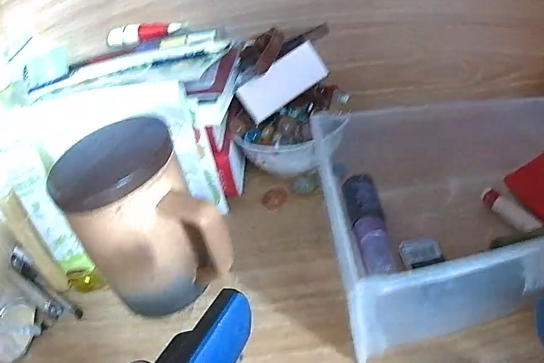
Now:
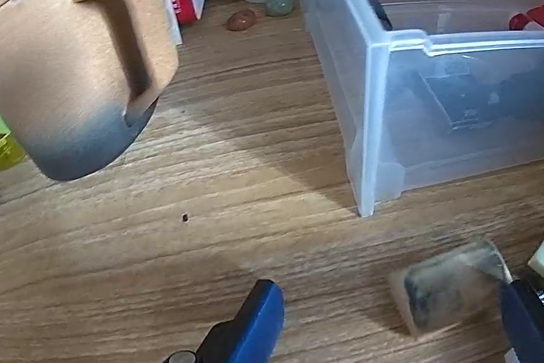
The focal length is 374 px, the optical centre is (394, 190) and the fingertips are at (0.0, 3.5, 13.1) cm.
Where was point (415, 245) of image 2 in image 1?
out of view
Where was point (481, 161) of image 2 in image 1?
[442, 325]
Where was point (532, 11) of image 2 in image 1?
[507, 177]
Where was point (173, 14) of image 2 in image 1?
[221, 192]
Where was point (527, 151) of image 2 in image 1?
[476, 317]
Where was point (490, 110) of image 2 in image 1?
[447, 296]
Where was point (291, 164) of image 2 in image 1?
[313, 325]
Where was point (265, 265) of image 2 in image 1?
out of view
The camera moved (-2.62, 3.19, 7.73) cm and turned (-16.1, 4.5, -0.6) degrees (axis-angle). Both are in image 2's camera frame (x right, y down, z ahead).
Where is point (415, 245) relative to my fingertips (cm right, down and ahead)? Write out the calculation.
Same point in image 1: out of view, so can't triangulate
Depth: about 14.0 cm
Right of the camera = (x - centre x) * depth / focal length = (415 - 394) * 14.0 / 374 = 0.8 cm
Down from the camera = (y - centre y) * depth / focal length = (245 - 190) * 14.0 / 374 = 2.1 cm
From the fingertips = (right, down, depth) - fingertips = (0.8, 2.1, 14.0) - (0.0, 3.5, 13.1) = (0.8, -1.4, 0.9) cm
Is that point where the fingertips would close? maybe
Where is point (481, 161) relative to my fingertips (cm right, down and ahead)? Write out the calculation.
Same point in image 1: (442, 325)
Lens distortion: small
Without the rotation = (442, 325) rotated by (16.1, -4.5, 0.6) degrees = (410, 214)
Shift in x = 410 - 481 = -71 px
Pixels from centre = 410 - 394 = 16 px
Depth = (focal length * move right - pixels from centre * move ahead) / shift = (374 * (-2.62) - 16 * 7.73) / (-71) = (-979.88 - 123.68) / (-71) = -1103.56 / (-71) = 15.5 cm
Right of the camera = (x - centre x) * depth / focal length = (481 - 394) * 15.5 / 374 = 3.6 cm
Down from the camera = (y - centre y) * depth / focal length = (161 - 190) * 15.5 / 374 = -1.2 cm
From the fingertips = (right, down, depth) - fingertips = (3.6, -1.2, 15.5) - (0.0, 3.5, 13.1) = (3.6, -4.7, 2.4) cm
Is that point where the fingertips would close? no
